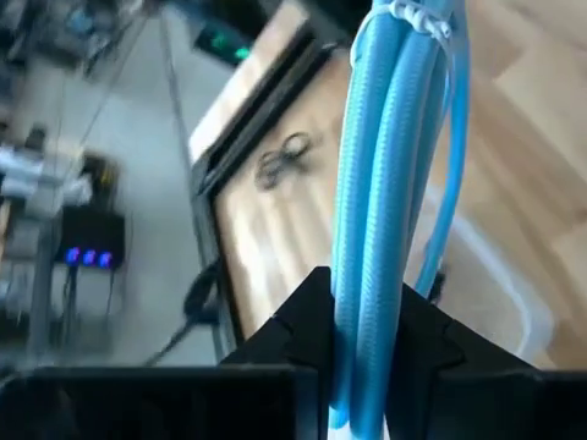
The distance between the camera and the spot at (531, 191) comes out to 28.7 centimetres.
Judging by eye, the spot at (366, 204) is 7.0 centimetres from the camera.
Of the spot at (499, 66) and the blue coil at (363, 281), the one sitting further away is the spot at (499, 66).
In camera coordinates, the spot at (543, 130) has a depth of 28.8 centimetres.
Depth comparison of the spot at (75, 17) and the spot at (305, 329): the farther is the spot at (75, 17).
